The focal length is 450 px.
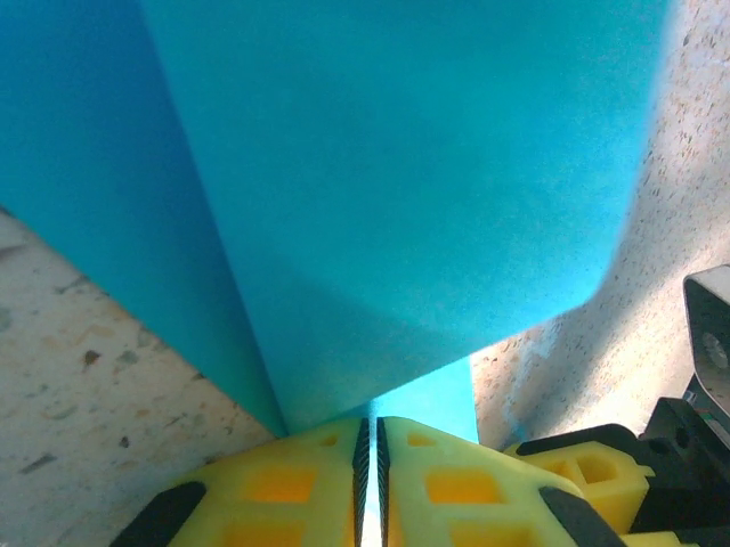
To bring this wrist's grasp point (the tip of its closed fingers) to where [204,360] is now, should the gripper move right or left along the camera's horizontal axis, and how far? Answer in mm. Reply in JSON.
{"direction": "left", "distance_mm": 24}

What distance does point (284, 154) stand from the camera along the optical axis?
2.42 inches

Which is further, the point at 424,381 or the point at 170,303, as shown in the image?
the point at 424,381

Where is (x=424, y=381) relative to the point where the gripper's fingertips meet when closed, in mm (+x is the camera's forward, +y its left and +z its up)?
(9, -12, 9)

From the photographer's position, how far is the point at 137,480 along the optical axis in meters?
0.062

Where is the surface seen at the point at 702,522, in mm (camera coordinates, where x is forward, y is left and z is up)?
(132, -101, -75)

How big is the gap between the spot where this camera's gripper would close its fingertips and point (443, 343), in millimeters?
26

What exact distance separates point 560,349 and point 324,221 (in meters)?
0.124

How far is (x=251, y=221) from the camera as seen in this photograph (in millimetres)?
61

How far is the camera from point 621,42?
112 mm

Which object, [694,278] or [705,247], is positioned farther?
[705,247]

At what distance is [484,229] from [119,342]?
74mm

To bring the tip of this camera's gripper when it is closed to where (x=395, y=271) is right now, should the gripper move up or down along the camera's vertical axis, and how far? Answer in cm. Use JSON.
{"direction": "up", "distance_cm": 3.4}

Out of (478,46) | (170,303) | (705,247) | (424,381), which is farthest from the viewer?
(705,247)

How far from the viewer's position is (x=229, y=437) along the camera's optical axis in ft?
0.231

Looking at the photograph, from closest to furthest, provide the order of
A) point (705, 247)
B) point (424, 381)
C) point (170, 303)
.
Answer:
point (170, 303) < point (424, 381) < point (705, 247)

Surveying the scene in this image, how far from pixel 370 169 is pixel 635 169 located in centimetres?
11.4

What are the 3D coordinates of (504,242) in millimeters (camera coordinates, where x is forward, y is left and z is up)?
(107, -34, 7)

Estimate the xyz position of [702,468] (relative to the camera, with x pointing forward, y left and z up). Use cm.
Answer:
(13.5, -10.4, -6.0)

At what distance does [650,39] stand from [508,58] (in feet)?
0.206

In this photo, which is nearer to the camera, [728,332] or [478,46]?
[478,46]

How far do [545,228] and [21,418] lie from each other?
11.5 cm

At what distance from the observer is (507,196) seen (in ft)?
0.331

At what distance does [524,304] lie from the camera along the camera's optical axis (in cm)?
12.6

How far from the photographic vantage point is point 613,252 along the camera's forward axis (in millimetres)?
159

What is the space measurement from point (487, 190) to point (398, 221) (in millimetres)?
26

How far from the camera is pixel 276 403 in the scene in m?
0.075
